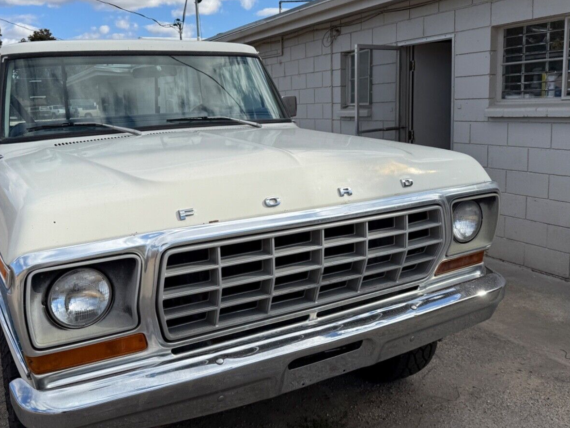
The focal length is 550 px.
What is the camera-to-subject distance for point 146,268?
1752 millimetres

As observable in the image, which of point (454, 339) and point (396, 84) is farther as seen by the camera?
point (396, 84)

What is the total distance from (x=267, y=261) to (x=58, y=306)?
724mm

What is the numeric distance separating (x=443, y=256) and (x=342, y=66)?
5.48m

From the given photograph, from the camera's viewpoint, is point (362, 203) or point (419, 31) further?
point (419, 31)

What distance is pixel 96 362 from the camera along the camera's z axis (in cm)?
180

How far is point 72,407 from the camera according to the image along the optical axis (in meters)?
1.69

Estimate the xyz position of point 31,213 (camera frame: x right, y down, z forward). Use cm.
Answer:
(-81, 0, 171)

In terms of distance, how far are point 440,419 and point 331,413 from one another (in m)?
0.56

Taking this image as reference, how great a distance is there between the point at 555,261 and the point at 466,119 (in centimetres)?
163

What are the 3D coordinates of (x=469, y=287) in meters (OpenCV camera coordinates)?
(0.84, 0.33, 2.58)

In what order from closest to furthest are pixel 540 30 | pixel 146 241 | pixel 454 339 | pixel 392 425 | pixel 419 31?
1. pixel 146 241
2. pixel 392 425
3. pixel 454 339
4. pixel 540 30
5. pixel 419 31

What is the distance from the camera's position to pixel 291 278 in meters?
2.17

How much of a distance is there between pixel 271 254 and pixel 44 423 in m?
0.91

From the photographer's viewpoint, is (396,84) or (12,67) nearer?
(12,67)

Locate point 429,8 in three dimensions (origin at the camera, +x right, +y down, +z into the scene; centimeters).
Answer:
(157, -223, 596)

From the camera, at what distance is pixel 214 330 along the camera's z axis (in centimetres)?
196

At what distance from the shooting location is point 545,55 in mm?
5123

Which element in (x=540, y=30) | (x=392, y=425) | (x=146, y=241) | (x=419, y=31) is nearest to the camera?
(x=146, y=241)

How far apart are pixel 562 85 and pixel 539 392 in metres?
3.03

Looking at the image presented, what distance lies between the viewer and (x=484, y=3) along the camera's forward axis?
5.36 metres

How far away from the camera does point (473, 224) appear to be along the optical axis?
2.60 meters

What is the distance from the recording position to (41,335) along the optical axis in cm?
169
